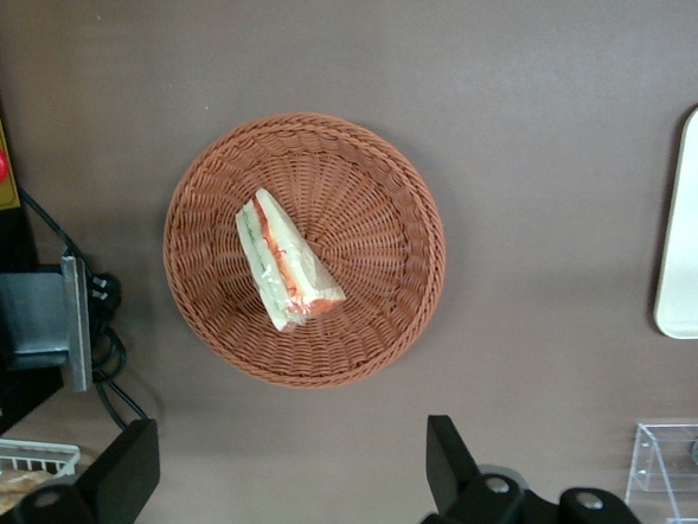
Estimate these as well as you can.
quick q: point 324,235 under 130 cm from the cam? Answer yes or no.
yes

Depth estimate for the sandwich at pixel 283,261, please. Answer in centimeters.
Roughly 43.3 cm.

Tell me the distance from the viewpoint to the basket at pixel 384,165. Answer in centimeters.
Its depth is about 45.3 cm.

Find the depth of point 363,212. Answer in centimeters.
Roughly 50.0 cm.

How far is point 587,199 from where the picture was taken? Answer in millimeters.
About 496 mm.

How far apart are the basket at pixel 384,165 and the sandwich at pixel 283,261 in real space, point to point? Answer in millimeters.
Roughly 136 mm in a straight line.

